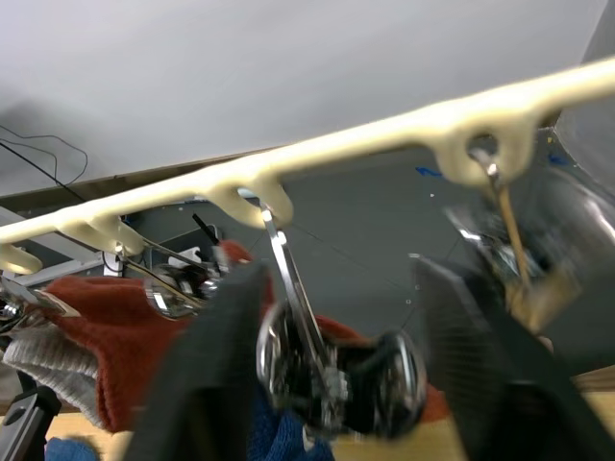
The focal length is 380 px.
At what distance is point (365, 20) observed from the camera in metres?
0.809

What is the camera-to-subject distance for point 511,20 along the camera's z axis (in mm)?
812

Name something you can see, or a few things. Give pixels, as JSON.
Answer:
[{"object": "clip", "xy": [289, 279]}]

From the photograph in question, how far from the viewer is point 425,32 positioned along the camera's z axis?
0.827 meters

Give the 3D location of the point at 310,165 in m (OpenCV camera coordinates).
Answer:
(0.001, -0.015, 0.092)

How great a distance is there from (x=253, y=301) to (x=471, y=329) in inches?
1.78

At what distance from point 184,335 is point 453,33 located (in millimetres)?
946

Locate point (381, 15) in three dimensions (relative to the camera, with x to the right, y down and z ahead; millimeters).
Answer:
(157, -457, 802)

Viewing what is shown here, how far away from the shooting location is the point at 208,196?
102 millimetres

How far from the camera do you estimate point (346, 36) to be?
2.745ft

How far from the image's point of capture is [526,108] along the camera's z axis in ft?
0.254

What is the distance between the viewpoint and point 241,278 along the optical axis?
0.291 feet

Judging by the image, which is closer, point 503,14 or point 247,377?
point 247,377

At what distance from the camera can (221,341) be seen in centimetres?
6.8

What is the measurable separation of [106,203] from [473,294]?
0.106 metres

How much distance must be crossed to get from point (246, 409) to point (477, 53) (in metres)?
0.989
